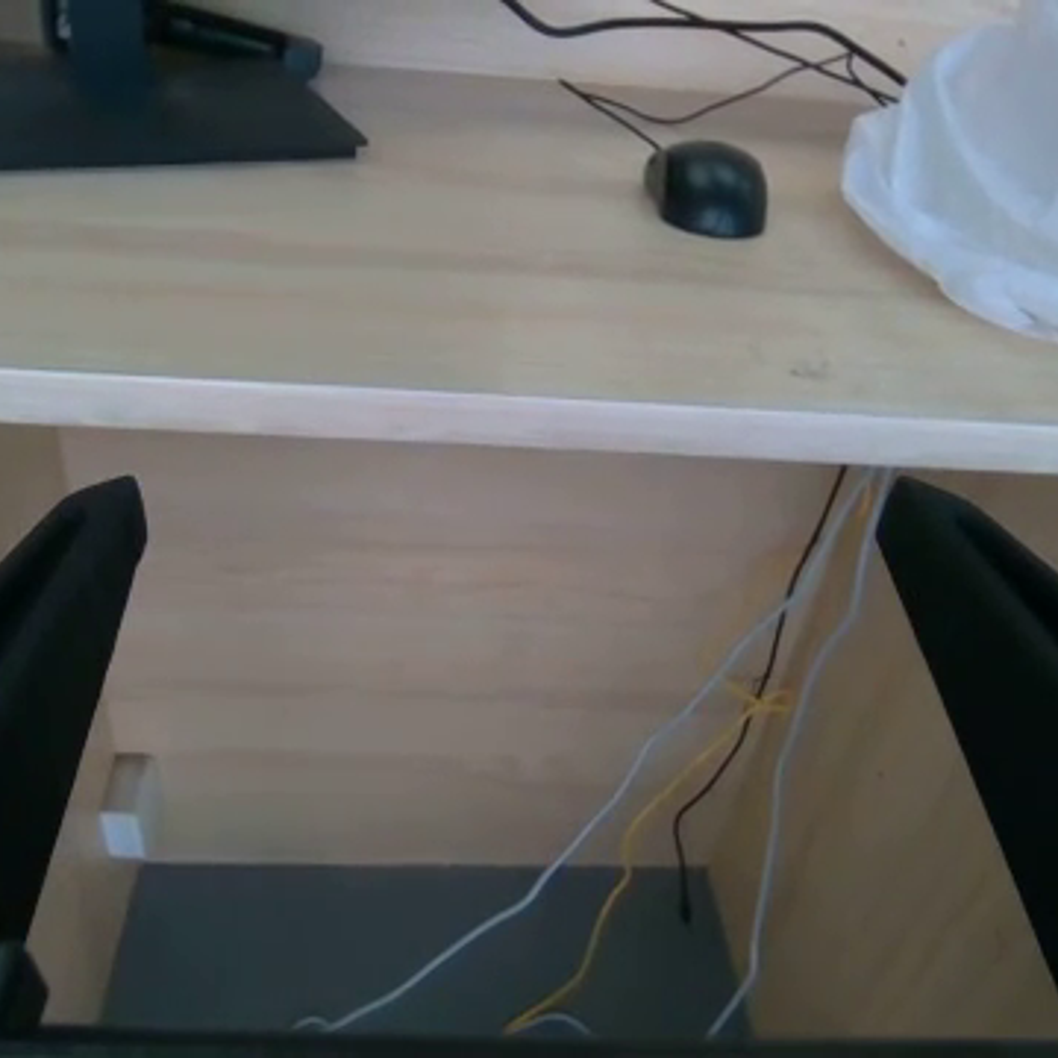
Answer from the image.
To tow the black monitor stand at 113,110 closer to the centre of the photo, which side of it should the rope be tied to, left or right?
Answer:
right
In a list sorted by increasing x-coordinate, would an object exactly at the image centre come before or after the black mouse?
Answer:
before
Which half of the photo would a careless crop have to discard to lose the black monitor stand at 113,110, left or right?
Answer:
left
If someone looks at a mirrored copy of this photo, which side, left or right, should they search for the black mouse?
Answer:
left
